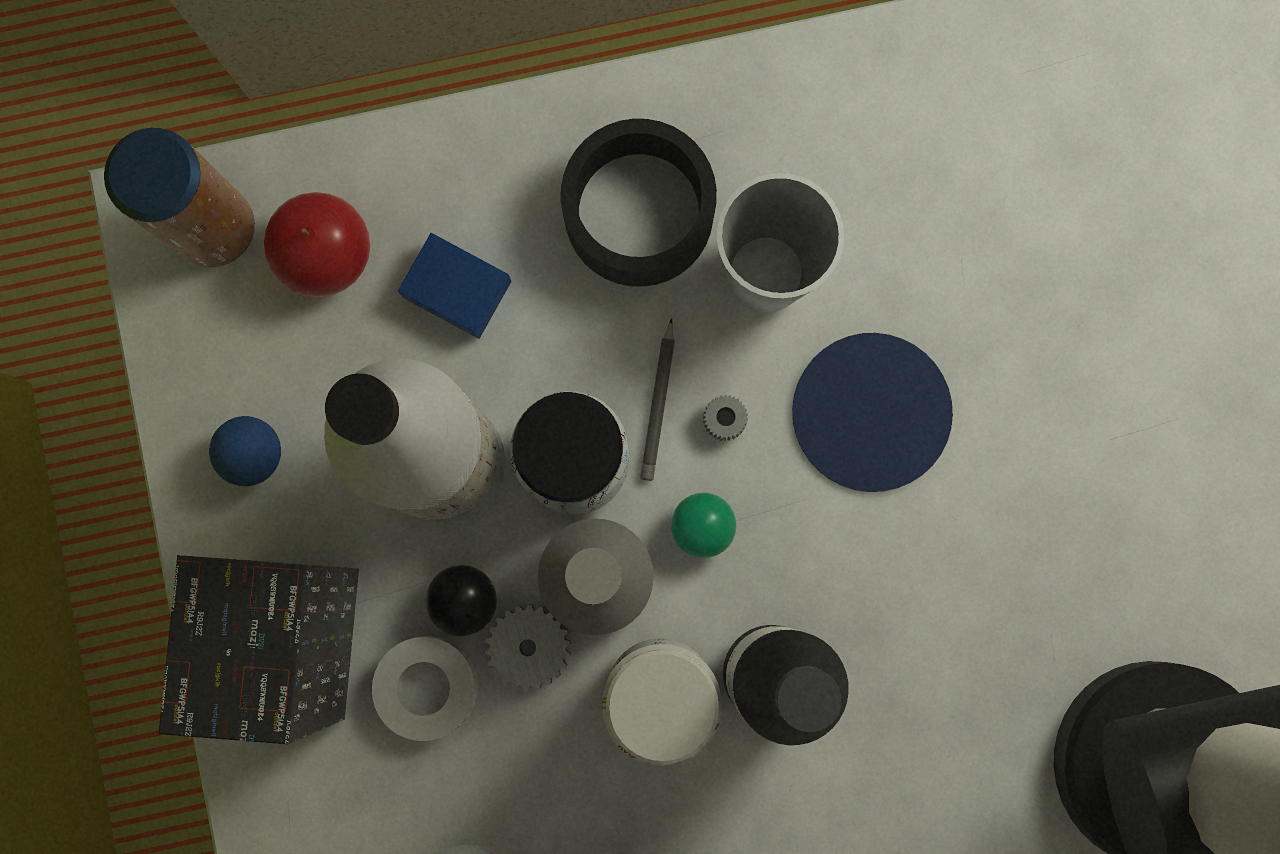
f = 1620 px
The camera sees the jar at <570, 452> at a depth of 90.7 centimeters.
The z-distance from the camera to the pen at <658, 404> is 100.2 centimeters.
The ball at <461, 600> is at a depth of 95.6 centimeters.
